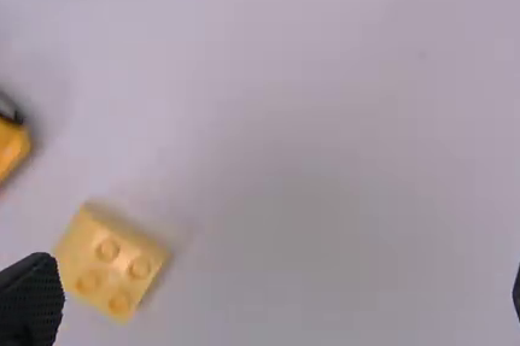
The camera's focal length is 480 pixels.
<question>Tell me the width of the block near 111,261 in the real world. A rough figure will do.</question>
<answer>4 centimeters</answer>
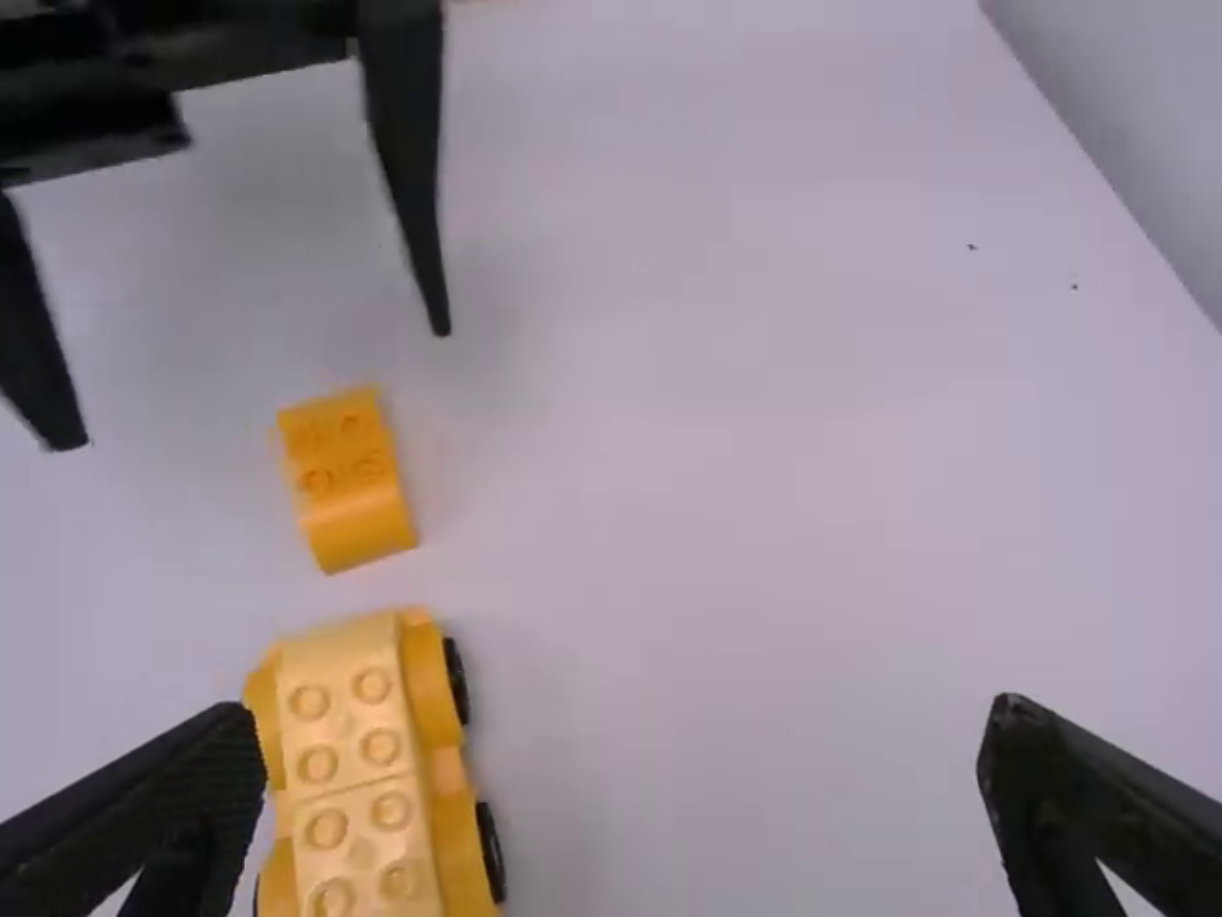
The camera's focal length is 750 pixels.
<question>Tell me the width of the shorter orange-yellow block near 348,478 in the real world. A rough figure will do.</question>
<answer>3 centimeters</answer>
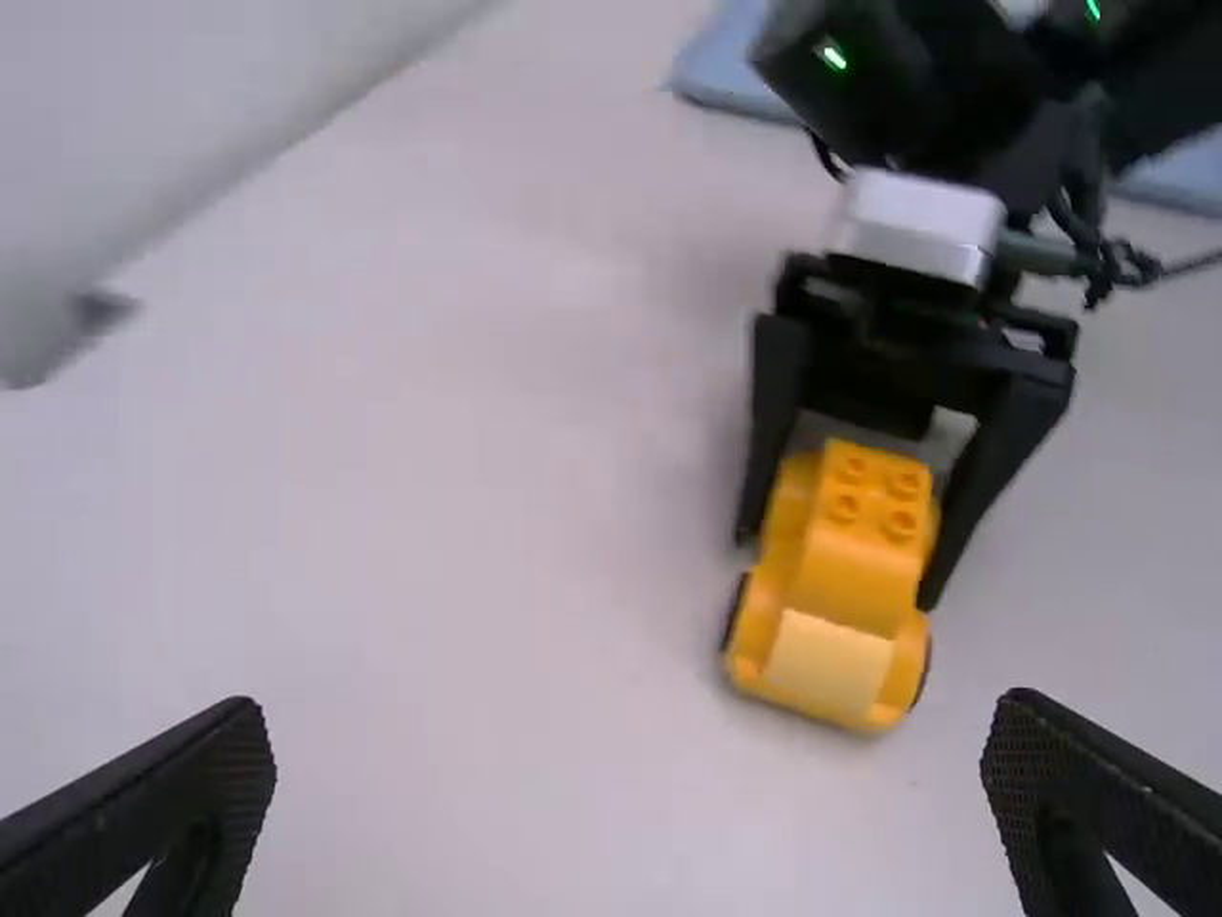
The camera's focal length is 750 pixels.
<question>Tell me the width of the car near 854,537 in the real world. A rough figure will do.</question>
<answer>5 centimeters</answer>
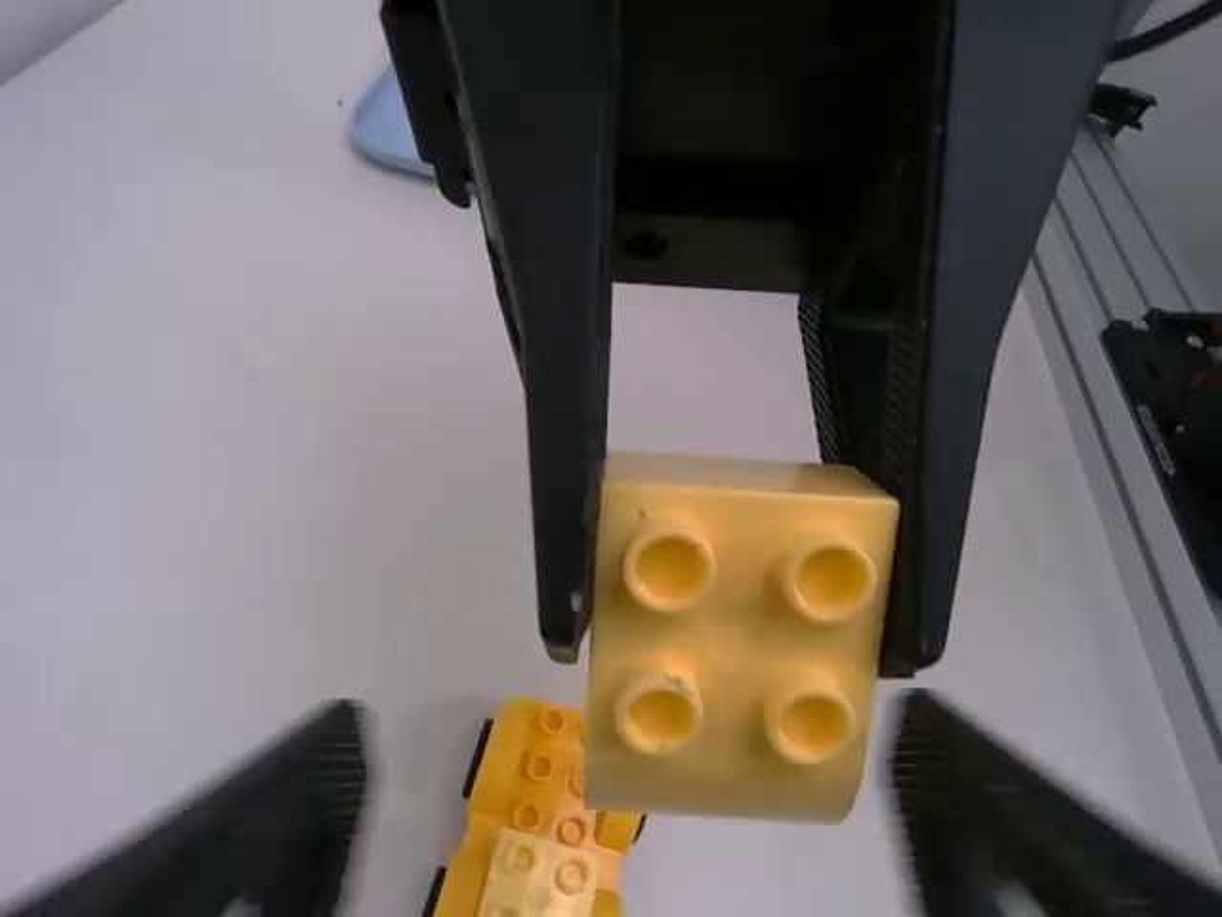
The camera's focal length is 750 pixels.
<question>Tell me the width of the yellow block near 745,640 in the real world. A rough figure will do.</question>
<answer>3 centimeters</answer>
